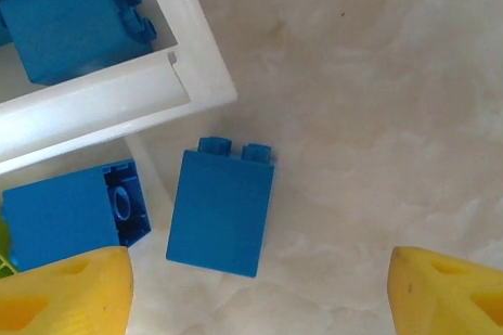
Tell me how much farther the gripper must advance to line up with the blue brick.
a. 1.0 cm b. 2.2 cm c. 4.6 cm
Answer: c
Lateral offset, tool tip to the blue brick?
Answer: left by 1.2 cm
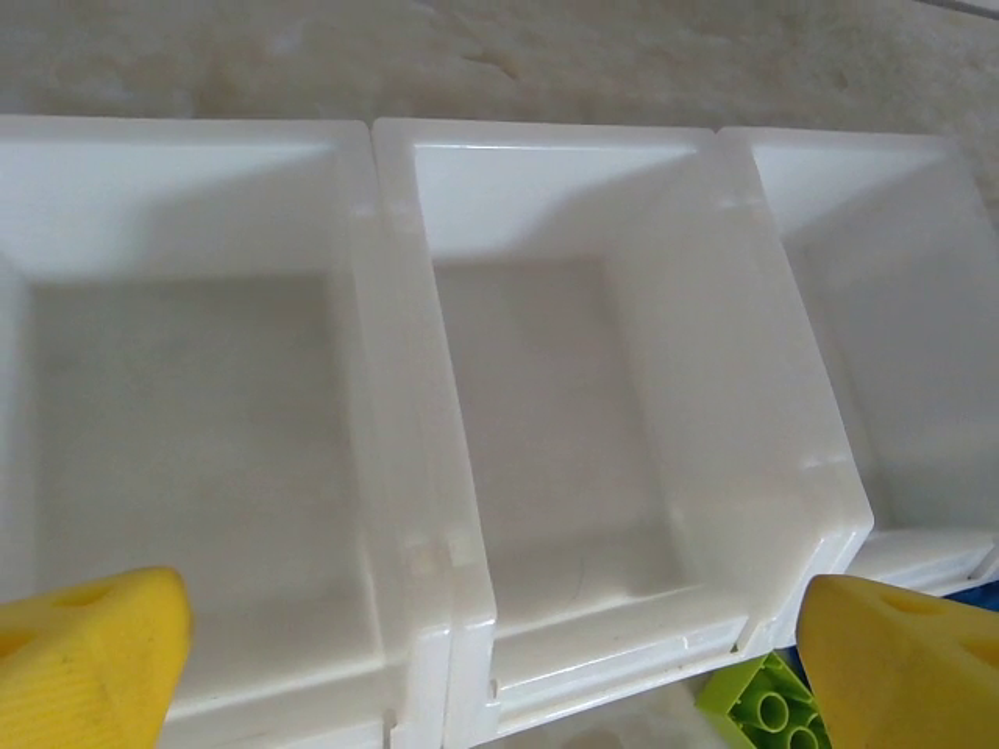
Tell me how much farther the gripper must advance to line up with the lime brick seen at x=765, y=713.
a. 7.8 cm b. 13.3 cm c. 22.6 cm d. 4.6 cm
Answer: a
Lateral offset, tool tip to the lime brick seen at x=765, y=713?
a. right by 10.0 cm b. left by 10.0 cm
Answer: a
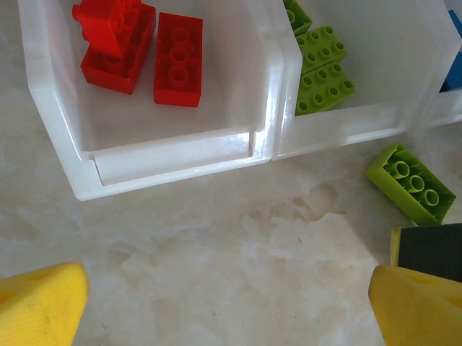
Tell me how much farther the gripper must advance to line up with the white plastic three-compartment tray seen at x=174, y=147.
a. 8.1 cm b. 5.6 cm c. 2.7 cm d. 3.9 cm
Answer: a
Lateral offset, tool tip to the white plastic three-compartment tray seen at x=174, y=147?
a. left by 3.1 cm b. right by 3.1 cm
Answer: a
